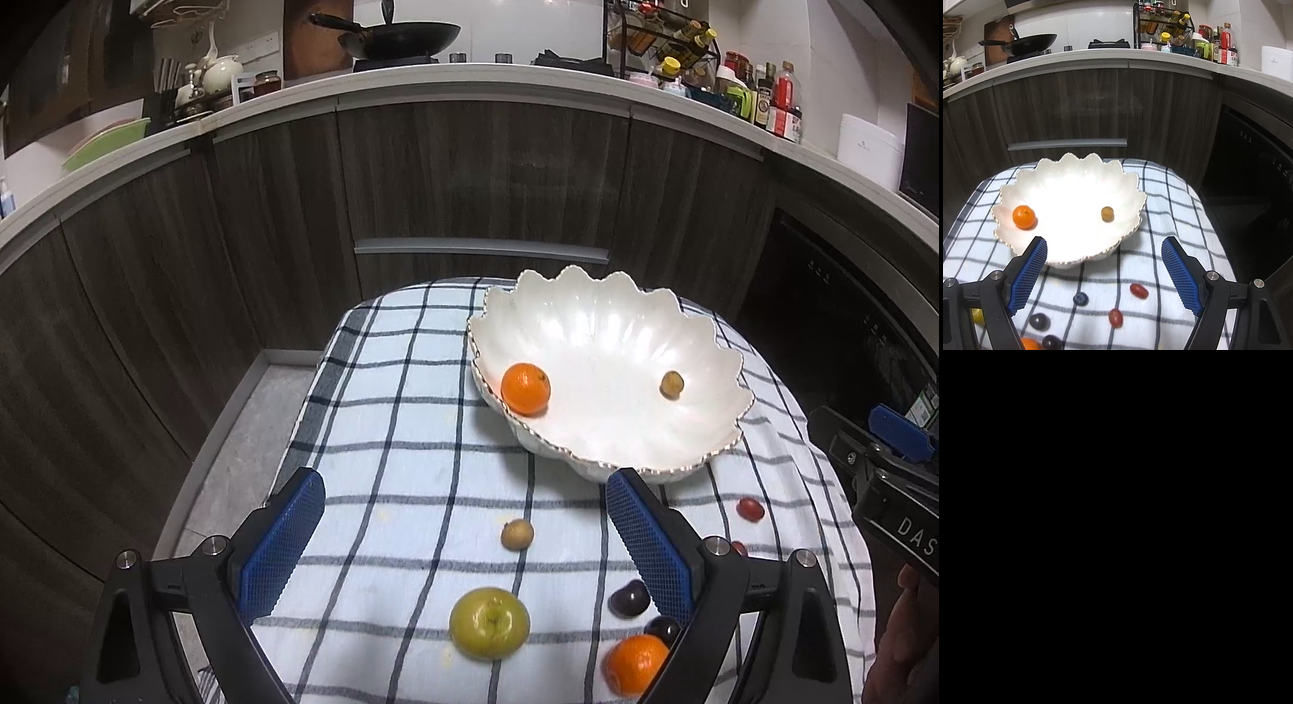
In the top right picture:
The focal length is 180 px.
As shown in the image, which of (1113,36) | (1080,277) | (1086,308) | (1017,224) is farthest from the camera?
(1113,36)

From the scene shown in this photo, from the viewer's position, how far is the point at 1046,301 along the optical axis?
202 millimetres

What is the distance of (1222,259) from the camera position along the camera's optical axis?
0.252 meters

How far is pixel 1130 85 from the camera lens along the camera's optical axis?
2.126 ft

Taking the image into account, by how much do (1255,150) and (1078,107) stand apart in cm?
67.6

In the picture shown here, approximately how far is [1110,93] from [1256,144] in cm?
56.6

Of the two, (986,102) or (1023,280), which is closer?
(1023,280)

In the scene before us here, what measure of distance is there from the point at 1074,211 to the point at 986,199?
0.247m

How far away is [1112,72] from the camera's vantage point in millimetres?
617

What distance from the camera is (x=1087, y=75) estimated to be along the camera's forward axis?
24.36 inches

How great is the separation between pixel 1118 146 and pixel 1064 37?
2.904 ft

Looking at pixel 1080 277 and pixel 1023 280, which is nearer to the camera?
pixel 1023 280

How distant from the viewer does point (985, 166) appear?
0.828m

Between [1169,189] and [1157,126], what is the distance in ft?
1.364

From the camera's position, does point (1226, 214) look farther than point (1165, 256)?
Yes

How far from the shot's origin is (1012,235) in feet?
0.872

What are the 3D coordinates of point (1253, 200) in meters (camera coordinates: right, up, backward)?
(0.457, -0.074, -0.475)

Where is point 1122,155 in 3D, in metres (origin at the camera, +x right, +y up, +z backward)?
(0.021, 0.091, -0.831)

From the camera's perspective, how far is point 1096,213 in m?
0.355

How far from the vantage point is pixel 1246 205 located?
51.5 centimetres

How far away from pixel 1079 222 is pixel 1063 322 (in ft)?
0.630

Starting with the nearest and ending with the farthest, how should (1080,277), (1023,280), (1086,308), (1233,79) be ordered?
1. (1023,280)
2. (1086,308)
3. (1080,277)
4. (1233,79)

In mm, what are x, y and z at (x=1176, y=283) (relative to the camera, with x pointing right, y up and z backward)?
(33, -58, -82)
